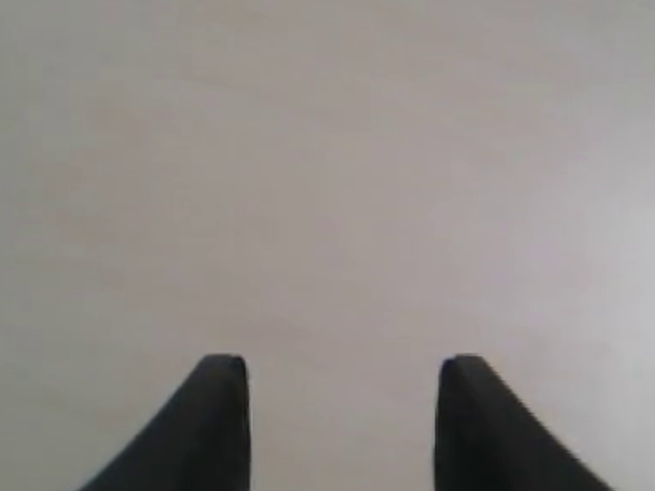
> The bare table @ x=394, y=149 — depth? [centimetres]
21.6 centimetres
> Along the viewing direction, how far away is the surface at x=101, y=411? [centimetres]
20.8 centimetres
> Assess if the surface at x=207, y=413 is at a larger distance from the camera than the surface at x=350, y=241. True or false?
false
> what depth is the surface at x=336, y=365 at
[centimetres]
22.5 centimetres
